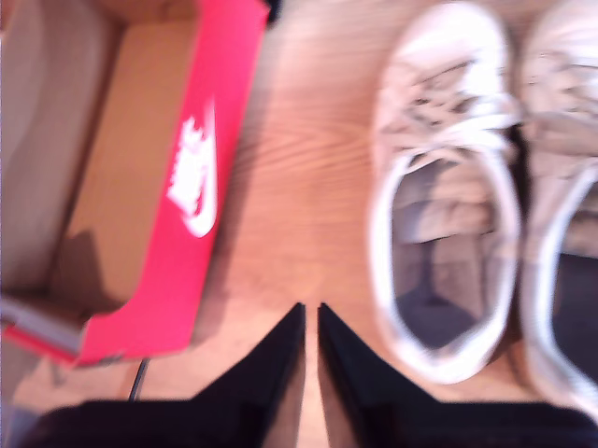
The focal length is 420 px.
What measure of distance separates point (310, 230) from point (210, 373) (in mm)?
152

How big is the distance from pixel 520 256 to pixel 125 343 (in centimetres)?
26.7

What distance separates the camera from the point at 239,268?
0.379m

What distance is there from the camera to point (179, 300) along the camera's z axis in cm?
34.7

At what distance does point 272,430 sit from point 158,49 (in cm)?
48.6

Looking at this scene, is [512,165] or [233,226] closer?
[512,165]

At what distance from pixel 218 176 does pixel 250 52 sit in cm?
12.0

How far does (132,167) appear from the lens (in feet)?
1.486

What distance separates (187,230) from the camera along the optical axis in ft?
1.119

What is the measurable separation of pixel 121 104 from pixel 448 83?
0.356 metres

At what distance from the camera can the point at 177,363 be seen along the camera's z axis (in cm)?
38.4

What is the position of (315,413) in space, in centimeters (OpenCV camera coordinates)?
(0.8, 14.6, 32.8)

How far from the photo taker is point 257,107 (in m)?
0.409

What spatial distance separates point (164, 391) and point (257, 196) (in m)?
0.194

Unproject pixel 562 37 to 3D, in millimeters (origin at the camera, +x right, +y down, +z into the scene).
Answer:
(181, -131, 298)

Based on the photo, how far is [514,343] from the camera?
288 millimetres

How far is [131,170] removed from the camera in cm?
45.3

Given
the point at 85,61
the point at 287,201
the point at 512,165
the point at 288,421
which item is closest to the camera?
the point at 288,421

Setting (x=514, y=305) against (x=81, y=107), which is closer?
(x=514, y=305)

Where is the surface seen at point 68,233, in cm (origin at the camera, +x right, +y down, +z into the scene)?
(-25.9, 1.1, 47.0)

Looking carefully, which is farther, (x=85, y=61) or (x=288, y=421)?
(x=85, y=61)

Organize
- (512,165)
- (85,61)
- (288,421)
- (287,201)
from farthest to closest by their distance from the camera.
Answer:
(85,61) > (287,201) > (512,165) > (288,421)

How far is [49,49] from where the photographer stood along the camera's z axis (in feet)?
1.408
